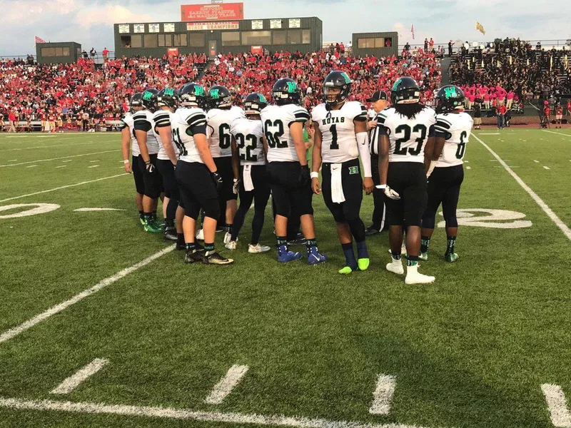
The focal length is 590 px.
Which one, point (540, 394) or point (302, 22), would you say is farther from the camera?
point (302, 22)

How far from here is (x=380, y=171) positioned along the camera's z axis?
5.12 meters

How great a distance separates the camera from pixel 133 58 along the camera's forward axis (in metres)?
52.0

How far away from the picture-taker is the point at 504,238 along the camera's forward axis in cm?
678

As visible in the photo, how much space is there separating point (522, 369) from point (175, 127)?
389 cm

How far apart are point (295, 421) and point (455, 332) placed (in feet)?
5.23

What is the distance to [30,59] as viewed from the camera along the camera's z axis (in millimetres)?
52594

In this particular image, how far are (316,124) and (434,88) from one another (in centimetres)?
3470

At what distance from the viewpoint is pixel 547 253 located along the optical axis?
6.02 metres

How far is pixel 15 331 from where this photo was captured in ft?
13.6

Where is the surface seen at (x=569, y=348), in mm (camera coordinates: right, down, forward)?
(1785, 847, 3682)

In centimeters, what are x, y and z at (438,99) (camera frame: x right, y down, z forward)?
(149, -112, 571)

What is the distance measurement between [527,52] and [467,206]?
123 feet

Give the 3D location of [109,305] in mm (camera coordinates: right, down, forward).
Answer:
(-1412, 736, 4695)

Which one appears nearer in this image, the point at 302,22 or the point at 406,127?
the point at 406,127

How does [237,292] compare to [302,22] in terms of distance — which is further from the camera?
[302,22]

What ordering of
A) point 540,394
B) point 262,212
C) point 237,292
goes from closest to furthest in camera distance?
point 540,394
point 237,292
point 262,212

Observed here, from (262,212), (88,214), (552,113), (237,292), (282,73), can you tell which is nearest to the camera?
(237,292)

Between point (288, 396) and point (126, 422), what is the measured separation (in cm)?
84

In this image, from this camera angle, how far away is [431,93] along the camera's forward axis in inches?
1439

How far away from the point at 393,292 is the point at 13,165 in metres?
14.6

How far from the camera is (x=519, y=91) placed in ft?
120

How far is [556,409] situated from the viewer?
9.64 ft
